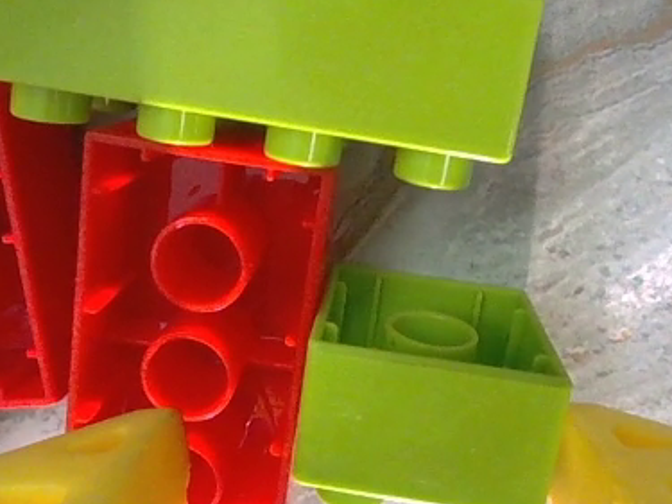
Judging by the picture, is the red brick @ <192, 323> right of the gripper or left of it?
[A] right [B] left
-> B
Judging by the camera view, is the long lime brick @ <246, 36> farther away than 2 centimetres from the gripper's fingertips, straight-line?
[A] No [B] Yes
-> B
In the photo, does the small lime green brick @ <430, 404> lie right or left of the red brick @ <192, 323>?
[A] left [B] right
-> B
Tell me whether the small lime green brick @ <430, 404> needs to go down or up in the image to reach the long lime brick @ <246, 36>.
[A] down [B] up
-> B
The red brick @ <192, 323> won't move. To reach it, does the long lime brick @ <246, 36> go up or down in the image?
[A] down [B] up
-> A
